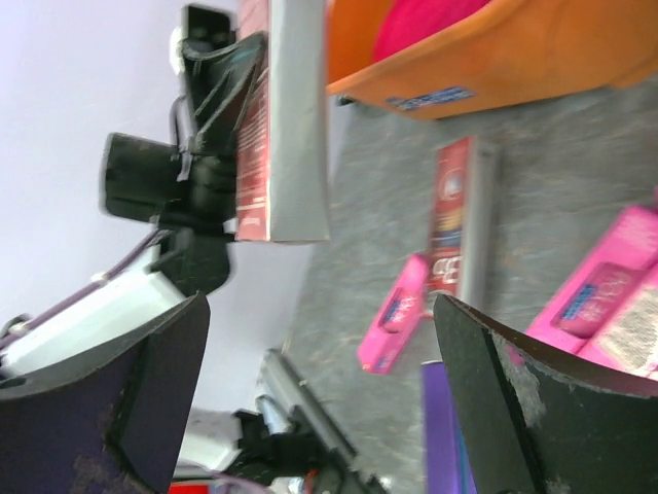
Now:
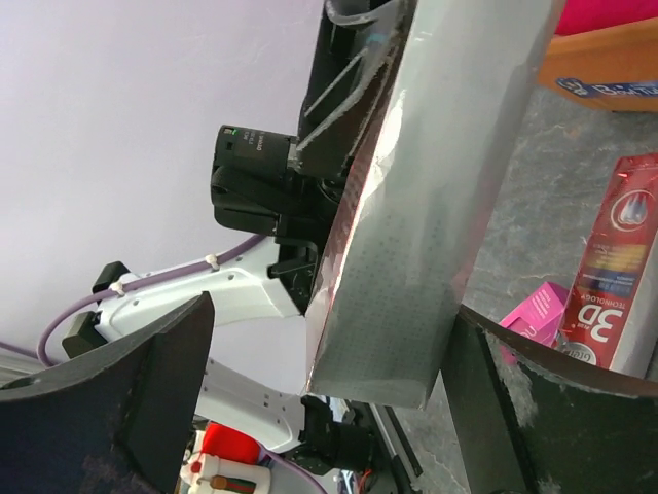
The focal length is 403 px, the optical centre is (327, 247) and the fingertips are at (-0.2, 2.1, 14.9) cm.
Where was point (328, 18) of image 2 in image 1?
[189, 59]
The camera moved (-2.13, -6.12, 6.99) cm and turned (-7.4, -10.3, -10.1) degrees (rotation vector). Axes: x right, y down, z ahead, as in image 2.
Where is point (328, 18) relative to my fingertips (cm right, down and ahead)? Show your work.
In image 1: (189, 59)
Lens distortion: small
With the camera's turn undone = (189, 59) rotated by (7.4, 10.3, 10.1) degrees = (299, -16)
Shift in y = -16 - 18 = -34 px
Pixels from centre = -16 - 247 = -263 px
Depth = (focal length * move down - pixels from centre * move ahead) / shift = (403 * (-6.12) - (-263) * 6.99) / (-34) = (-2466.36 - (-1838.37)) / (-34) = -627.99 / (-34) = 18.5 cm
Right of the camera: about 0.1 cm
Down from the camera: about -10.7 cm
From the fingertips = (right, down, depth) - fingertips = (0.1, -10.7, 18.5) - (-0.2, 2.1, 14.9) = (0.3, -12.8, 3.6) cm
Is that point where the fingertips would close? no
